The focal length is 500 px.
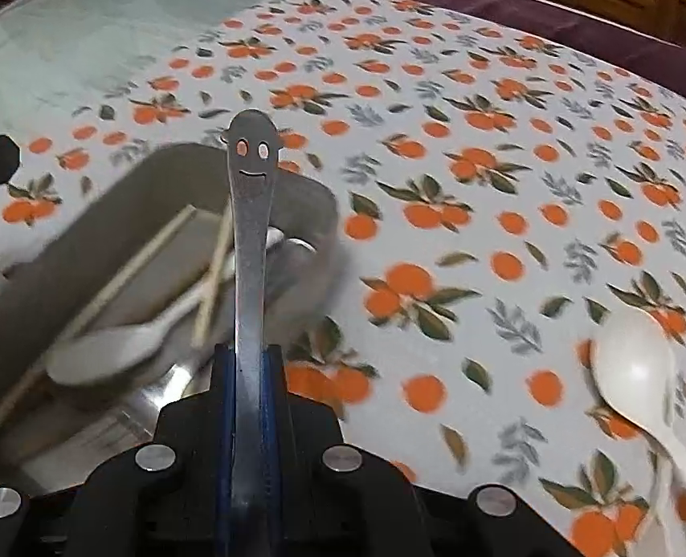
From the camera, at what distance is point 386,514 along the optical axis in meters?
0.068

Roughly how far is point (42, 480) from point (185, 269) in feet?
0.477

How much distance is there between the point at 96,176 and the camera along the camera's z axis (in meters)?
0.333

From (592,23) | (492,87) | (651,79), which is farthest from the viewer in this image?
(592,23)

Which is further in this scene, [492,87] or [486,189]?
[492,87]

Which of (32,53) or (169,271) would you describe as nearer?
(169,271)

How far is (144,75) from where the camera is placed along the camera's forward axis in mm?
432

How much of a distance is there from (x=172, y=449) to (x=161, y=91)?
0.413 meters

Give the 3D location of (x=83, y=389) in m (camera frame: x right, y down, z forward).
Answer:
(-0.130, 0.060, 0.225)

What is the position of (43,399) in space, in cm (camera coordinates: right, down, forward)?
(-15.2, 6.7, 21.8)

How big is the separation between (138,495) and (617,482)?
237mm

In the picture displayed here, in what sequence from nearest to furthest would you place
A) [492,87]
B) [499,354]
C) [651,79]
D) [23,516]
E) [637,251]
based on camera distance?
[23,516] → [499,354] → [637,251] → [492,87] → [651,79]

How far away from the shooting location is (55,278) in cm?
22.8

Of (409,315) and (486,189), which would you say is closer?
(409,315)

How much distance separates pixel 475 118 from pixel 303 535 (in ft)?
1.283

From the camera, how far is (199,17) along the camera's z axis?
21.10 inches

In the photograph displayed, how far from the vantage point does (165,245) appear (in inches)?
11.40

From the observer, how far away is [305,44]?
0.478m

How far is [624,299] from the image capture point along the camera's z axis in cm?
28.3

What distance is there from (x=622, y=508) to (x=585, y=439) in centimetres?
4.4

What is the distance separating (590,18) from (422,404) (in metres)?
1.038

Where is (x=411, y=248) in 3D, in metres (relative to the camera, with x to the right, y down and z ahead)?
(0.042, -0.018, 0.301)

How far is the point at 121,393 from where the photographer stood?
8.89 inches
